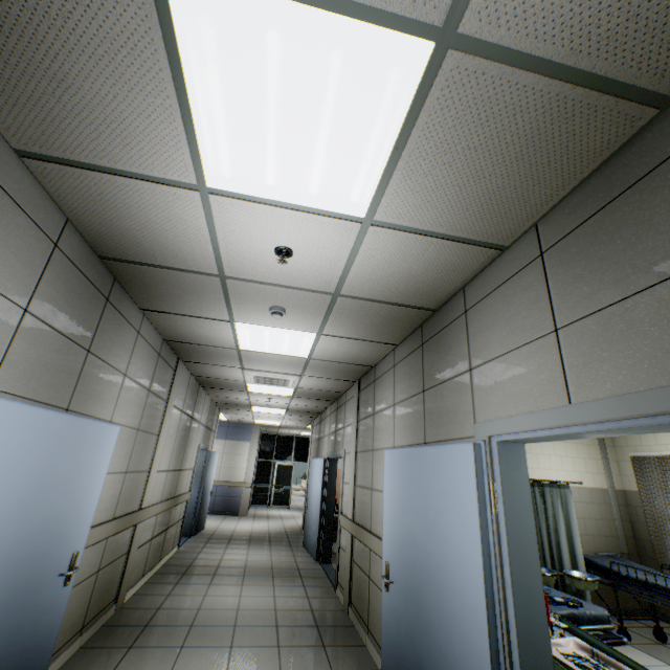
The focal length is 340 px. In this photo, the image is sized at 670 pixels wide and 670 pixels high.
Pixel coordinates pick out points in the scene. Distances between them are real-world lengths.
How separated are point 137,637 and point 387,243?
480 cm

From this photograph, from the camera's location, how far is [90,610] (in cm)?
351

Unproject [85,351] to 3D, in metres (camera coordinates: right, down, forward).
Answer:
(-2.06, 0.13, 2.76)

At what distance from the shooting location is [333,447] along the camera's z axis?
7.30 m

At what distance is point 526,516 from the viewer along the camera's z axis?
6.58 feet

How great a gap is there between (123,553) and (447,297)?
4.90m

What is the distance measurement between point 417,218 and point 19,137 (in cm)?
218

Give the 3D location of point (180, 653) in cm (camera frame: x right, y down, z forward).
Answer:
(-155, 320, 336)

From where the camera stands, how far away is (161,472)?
17.5 ft

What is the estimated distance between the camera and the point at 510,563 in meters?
1.89

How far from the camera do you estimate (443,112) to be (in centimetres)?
146

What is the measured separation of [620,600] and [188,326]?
7.83 meters

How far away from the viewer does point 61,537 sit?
96.2 inches

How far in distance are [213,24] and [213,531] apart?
35.5 feet

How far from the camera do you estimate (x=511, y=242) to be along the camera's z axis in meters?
2.21

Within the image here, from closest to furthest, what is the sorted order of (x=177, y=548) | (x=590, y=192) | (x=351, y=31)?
(x=351, y=31) < (x=590, y=192) < (x=177, y=548)

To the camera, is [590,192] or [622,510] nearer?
[590,192]

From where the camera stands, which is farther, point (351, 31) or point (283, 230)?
point (283, 230)

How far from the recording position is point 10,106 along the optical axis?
61.9 inches

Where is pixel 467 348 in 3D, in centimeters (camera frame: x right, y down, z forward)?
(104, 10, 262)

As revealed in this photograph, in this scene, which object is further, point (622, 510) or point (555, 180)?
point (622, 510)

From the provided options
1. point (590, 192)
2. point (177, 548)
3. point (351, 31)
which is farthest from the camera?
point (177, 548)

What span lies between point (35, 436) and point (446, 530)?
2.76 m
